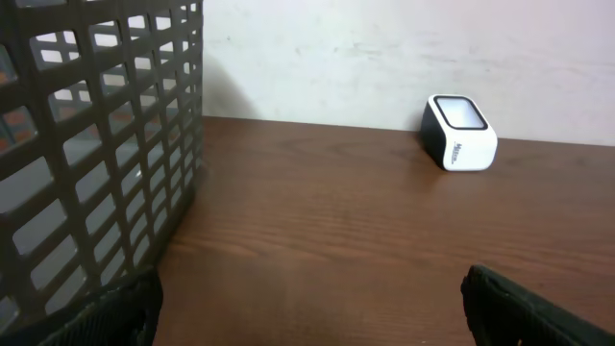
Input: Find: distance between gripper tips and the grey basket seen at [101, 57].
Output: 155 millimeters
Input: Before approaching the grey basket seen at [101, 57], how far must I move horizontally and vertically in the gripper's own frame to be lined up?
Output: left 107 millimeters and up 56 millimeters
